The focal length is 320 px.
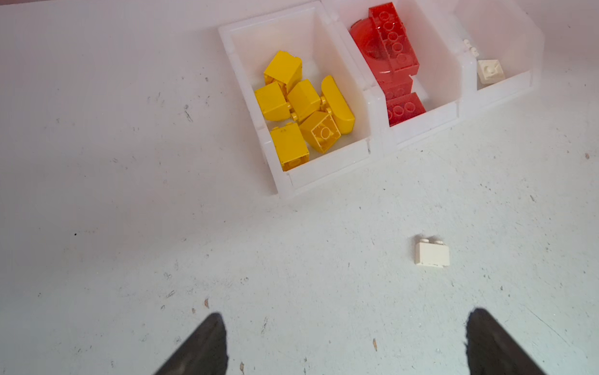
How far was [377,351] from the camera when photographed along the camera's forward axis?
0.321 metres

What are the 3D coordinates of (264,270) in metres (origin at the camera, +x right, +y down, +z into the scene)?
(-0.032, 0.076, 0.347)

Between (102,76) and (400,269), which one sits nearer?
(400,269)

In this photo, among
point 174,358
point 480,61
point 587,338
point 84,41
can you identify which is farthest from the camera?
point 84,41

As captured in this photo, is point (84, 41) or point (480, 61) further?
point (84, 41)

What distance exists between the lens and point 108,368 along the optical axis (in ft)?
1.069

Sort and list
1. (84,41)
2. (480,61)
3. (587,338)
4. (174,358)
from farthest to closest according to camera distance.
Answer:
(84,41) → (480,61) → (587,338) → (174,358)

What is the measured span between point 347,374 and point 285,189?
16.9 cm

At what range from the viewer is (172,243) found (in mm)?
357

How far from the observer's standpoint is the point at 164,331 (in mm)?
333

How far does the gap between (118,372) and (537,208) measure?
0.456 meters

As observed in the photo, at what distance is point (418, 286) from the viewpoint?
1.106 feet

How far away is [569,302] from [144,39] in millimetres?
587

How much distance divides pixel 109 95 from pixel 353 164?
303 millimetres

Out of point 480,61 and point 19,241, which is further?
point 480,61

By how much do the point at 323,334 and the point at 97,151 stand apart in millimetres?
304

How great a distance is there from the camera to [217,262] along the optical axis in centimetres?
35.0

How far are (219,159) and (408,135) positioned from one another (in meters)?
0.217

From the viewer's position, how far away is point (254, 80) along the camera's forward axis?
411mm

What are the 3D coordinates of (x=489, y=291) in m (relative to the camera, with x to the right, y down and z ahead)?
(0.202, 0.102, 0.334)

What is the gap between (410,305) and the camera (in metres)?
0.332

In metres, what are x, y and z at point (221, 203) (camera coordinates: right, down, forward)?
(-0.081, 0.014, 0.369)

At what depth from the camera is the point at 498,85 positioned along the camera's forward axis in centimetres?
36.4
